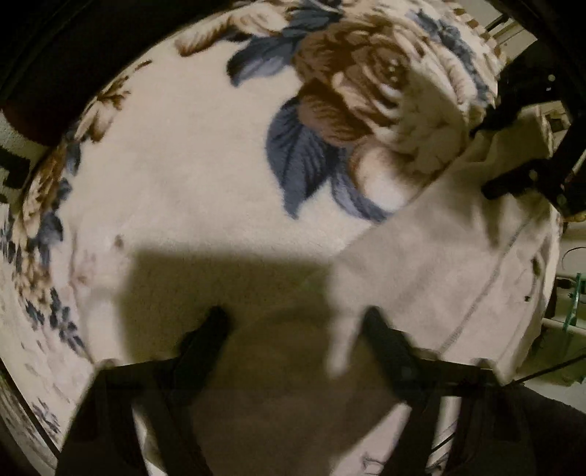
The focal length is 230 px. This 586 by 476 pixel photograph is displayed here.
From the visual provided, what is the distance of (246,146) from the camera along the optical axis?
0.196 m

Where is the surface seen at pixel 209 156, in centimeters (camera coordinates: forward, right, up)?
(19.3, -7.9, 8.9)

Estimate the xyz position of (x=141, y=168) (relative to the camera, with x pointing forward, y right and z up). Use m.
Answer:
(0.188, -0.158, 0.085)

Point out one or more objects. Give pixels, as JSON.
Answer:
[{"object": "pale garment", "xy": [439, 264]}]

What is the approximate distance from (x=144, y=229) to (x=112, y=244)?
4.9 centimetres

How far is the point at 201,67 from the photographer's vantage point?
186mm

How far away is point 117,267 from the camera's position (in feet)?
0.630

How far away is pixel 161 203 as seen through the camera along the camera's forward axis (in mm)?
193

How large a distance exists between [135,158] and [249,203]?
145mm

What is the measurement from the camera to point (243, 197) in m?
0.200

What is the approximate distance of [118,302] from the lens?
0.194 metres

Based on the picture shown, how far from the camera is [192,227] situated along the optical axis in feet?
0.651

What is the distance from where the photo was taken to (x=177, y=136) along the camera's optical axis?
18.9 cm

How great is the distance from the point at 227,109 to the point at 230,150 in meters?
0.051

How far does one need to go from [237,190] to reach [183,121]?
10.4cm
